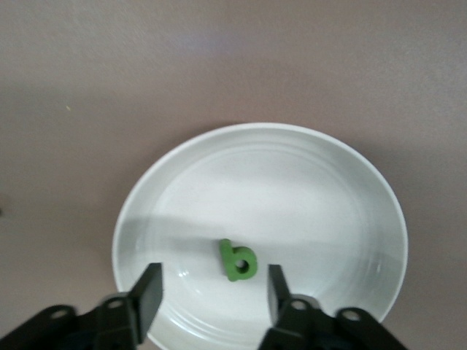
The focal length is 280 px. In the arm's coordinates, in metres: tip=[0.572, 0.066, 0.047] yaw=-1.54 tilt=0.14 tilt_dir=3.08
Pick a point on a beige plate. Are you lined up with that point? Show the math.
Beige plate: pixel (292, 182)
Where the gripper would land: (220, 241)
Offset right in the image ≈ 0.050 m
Offset up in the image ≈ 0.044 m
Image right, in the arm's axes = (cos(yaw), sin(yaw)) = (cos(-1.54), sin(-1.54)) = (0.031, -1.000)
Image up, in the arm's axes = (-sin(yaw), cos(yaw)) = (1.000, 0.031)
Move = offset right · image right + offset up · image up = 0.050 · (0.031, -1.000) + 0.044 · (1.000, 0.031) = (0.046, -0.049) m
New position = tip + move = (0.572, 0.066) + (0.046, -0.049) = (0.618, 0.017) m
Length of the move = √(0.046² + (-0.049)²) = 0.067 m
Lined up (within 0.02 m)? 0.067 ≥ 0.02, so no
